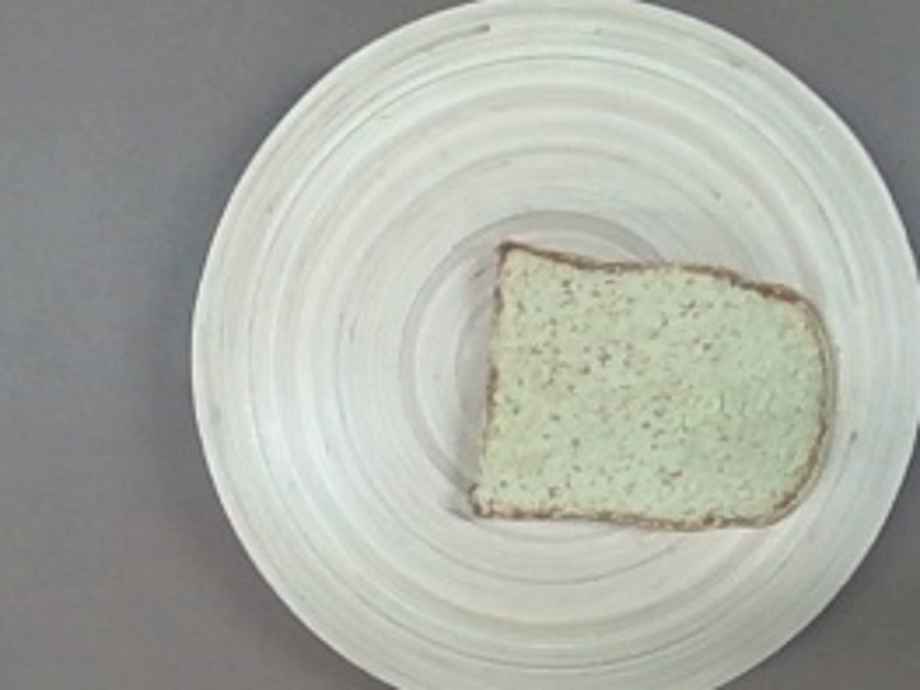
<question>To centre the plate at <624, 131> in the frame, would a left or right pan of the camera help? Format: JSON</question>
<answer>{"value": "right"}</answer>
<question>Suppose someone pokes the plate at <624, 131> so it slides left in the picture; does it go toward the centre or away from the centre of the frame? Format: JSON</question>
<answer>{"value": "toward the centre"}</answer>
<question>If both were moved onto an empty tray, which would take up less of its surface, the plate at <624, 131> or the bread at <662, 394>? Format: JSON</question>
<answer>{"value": "the bread"}</answer>
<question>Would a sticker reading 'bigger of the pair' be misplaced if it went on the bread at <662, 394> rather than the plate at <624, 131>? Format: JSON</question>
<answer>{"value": "yes"}</answer>
